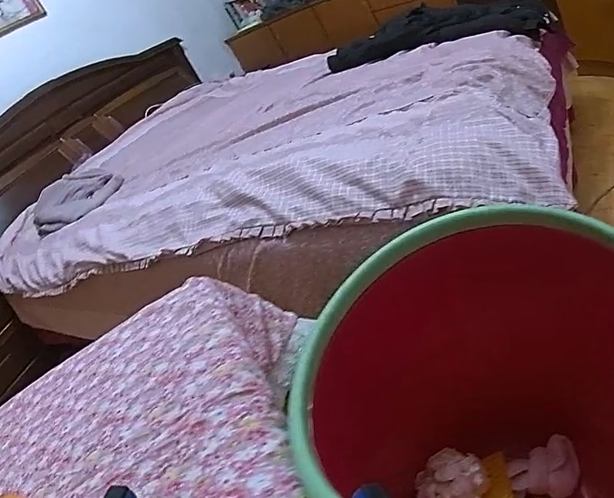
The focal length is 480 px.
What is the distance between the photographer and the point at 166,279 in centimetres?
100.0

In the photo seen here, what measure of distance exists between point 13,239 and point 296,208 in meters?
1.53

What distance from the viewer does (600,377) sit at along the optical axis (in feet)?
0.99

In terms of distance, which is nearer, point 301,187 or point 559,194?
point 559,194

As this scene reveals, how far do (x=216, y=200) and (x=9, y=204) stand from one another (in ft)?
5.21

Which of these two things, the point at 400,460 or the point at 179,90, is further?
the point at 179,90

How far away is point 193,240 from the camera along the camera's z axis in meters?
0.93

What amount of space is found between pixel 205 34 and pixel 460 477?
351.5 centimetres

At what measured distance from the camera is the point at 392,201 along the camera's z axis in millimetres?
659

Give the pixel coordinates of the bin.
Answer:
(504, 410)

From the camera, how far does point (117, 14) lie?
2658 mm

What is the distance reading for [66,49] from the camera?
2362 millimetres

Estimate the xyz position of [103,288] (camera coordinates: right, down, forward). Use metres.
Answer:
(-0.533, 0.088, 1.169)

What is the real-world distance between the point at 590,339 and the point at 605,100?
2213mm

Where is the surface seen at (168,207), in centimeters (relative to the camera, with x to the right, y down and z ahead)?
(-30.7, -10.2, 104.1)

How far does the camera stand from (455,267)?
32.6 cm

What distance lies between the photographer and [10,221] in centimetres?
192.0
